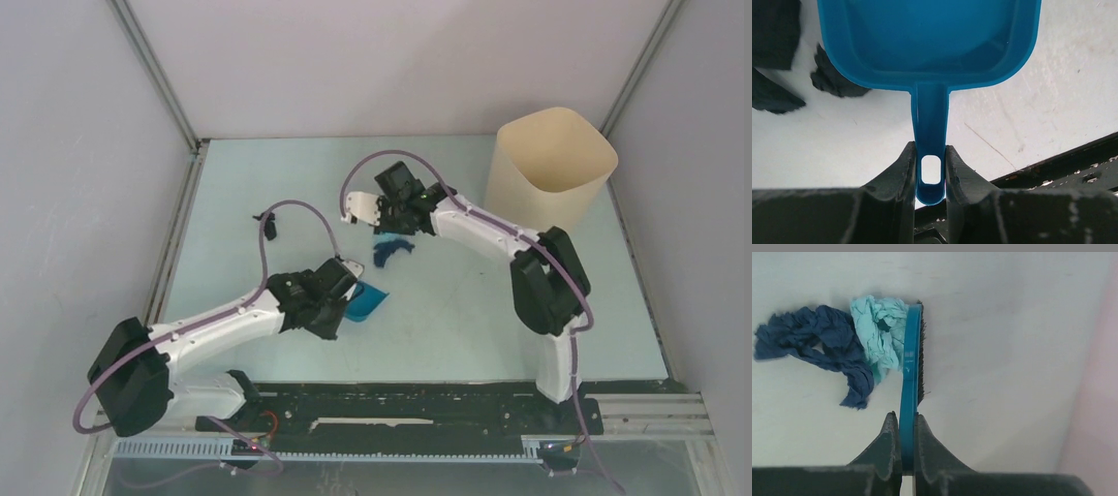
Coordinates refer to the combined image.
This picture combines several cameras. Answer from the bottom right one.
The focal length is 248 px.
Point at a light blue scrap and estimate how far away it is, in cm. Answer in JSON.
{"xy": [880, 332], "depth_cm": 19.5}
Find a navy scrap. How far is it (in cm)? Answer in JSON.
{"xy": [820, 343], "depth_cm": 19.3}
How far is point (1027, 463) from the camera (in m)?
0.45
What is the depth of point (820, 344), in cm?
19.3
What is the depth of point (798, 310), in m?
0.18
